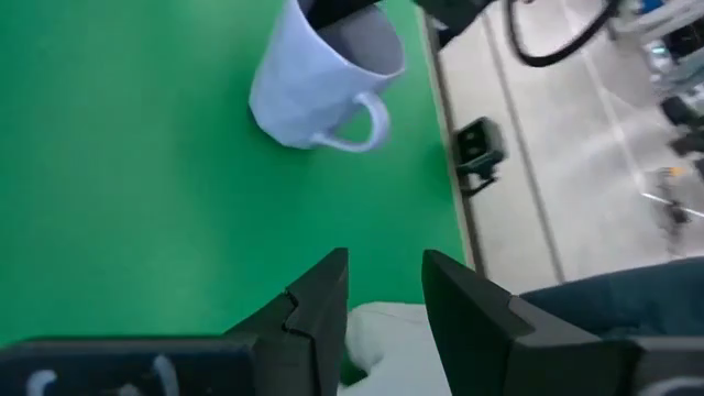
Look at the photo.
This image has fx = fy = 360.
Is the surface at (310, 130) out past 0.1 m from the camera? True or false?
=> true
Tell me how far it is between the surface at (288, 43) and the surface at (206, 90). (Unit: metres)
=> 0.102
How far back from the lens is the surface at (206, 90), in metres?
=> 0.288
